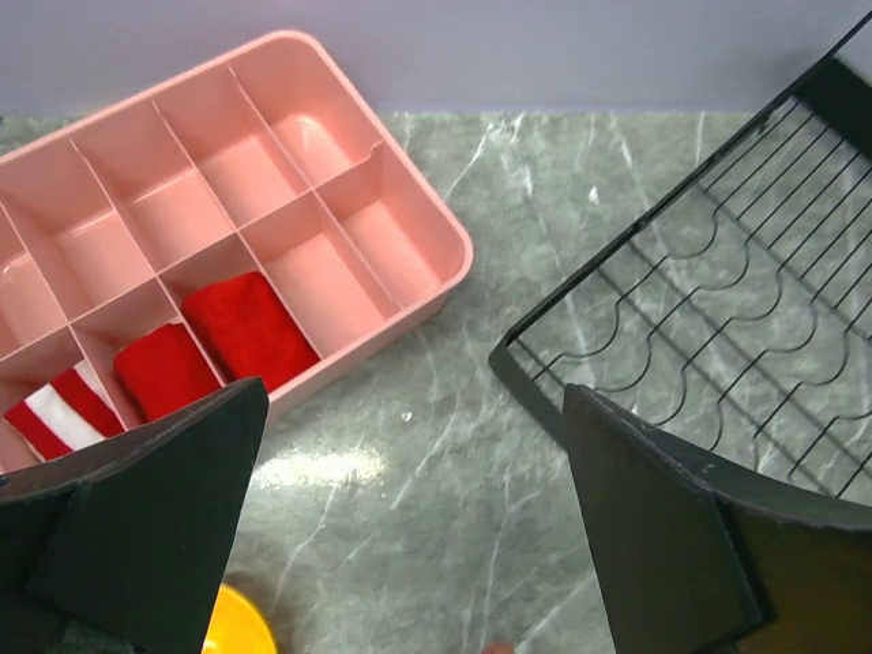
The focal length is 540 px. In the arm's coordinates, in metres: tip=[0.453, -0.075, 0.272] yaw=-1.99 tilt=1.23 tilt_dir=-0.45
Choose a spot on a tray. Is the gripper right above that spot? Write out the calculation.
Tray: pixel (252, 162)
Spot straight below the gripper: (392, 473)
Error right in the image ≈ -0.128 m
Error up in the image ≈ 0.248 m
Image right, in the arm's axes = (cos(yaw), sin(yaw)) = (cos(-1.99), sin(-1.99)) = (-0.407, -0.913)
Image up, in the arm's axes = (-sin(yaw), cos(yaw)) = (0.913, -0.407)
Move = error right × image right + error up × image up = -0.128 × (-0.407, -0.913) + 0.248 × (0.913, -0.407) = (0.279, 0.016) m
New position = tip + move = (0.453, -0.075) + (0.279, 0.016) = (0.732, -0.059) m
Distance to move = √(0.279² + 0.016²) = 0.279 m
Lined up (within 0.02 m)? 0.279 ≥ 0.02, so no
